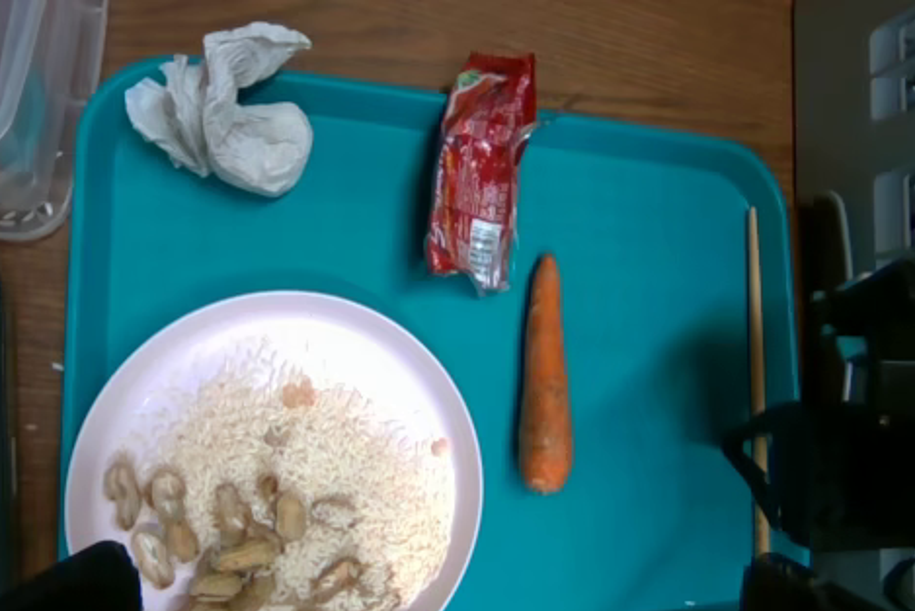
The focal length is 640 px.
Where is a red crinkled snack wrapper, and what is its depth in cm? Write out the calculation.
Location: (488, 116)
Edge pixels: (462, 272), (500, 57)
Span in pixels = sqrt((500 - 462)^2 + (272 - 57)^2) = 218 px
Physical span ≈ 11.7 cm
Depth = focal length * physical span / span in pixels = 640 * 11.7 / 218 = 34.3 cm
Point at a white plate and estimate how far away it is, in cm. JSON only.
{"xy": [332, 338], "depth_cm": 31.1}
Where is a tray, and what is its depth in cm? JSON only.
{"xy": [609, 559], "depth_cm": 36.3}
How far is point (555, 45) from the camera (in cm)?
38.7
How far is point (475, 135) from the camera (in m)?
0.339
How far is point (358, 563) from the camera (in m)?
0.307
